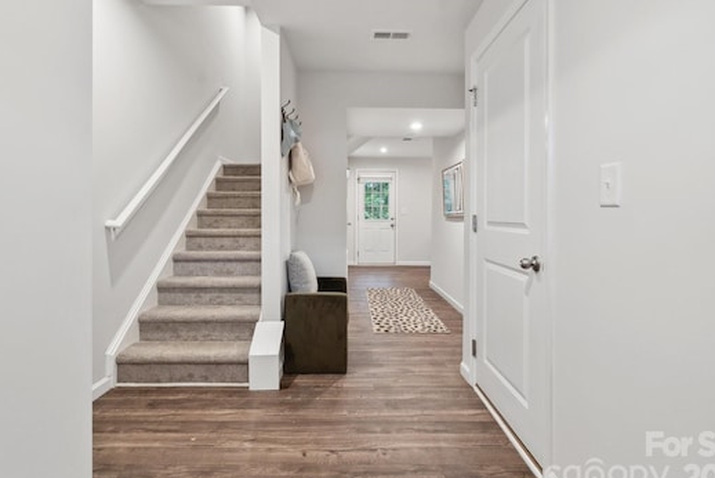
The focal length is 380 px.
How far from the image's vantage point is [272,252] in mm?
2561

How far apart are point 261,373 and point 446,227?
3.44 meters

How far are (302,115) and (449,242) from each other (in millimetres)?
2610

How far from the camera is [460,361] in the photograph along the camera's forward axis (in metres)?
2.91

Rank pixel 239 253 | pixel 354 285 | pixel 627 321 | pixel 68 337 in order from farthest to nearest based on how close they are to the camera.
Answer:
1. pixel 354 285
2. pixel 239 253
3. pixel 627 321
4. pixel 68 337

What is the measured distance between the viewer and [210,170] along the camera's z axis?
13.0 feet

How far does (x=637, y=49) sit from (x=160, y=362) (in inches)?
109

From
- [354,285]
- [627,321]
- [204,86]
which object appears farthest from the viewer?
[354,285]

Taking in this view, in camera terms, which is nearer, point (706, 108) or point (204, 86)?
point (706, 108)

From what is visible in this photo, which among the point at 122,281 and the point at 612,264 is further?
the point at 122,281

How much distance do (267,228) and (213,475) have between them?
1413mm

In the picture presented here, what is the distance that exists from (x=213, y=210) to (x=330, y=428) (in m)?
2.34

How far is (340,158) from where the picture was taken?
3.46 meters

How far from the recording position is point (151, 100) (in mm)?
2735

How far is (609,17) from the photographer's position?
3.80 feet

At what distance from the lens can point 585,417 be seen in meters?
1.35

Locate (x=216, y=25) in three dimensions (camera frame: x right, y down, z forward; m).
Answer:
(-1.58, -2.38, 4.01)

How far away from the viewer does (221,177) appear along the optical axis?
407 centimetres

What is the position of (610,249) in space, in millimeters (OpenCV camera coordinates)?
(784, 28, 1199)

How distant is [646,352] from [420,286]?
4893mm

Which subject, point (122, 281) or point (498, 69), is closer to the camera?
point (498, 69)

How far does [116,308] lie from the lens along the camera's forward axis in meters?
2.40

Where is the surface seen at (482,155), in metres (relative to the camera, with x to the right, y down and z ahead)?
(0.74, -0.50, 2.24)
